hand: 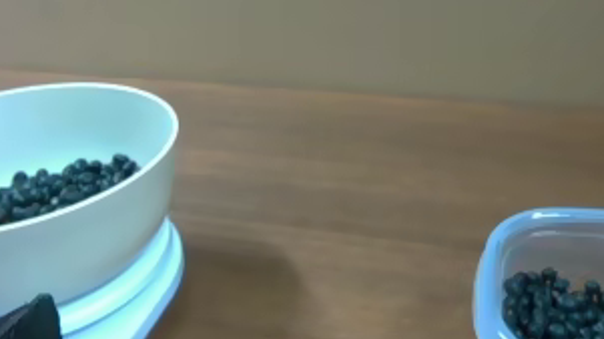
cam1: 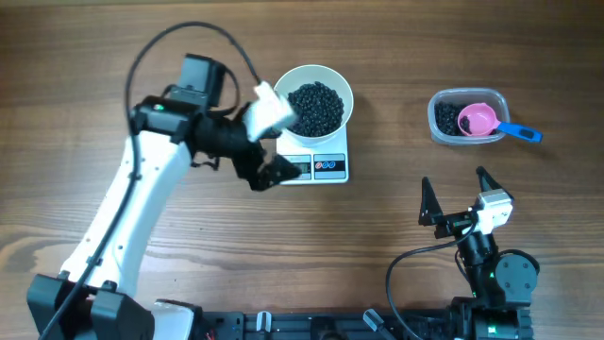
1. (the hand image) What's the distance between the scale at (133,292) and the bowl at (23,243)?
roughly 7.6 centimeters
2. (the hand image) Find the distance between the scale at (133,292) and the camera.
roughly 36.0 centimeters
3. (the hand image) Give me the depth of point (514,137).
roughly 54.3 centimeters
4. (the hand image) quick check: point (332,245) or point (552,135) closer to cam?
point (332,245)
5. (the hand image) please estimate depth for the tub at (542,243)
roughly 32.0 centimeters
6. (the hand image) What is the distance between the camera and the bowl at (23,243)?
roughly 30.0 centimeters
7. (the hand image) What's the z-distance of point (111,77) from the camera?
roughly 72.8 centimeters
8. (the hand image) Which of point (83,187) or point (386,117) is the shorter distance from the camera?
point (83,187)
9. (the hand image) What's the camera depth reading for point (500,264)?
roughly 29.7 centimeters
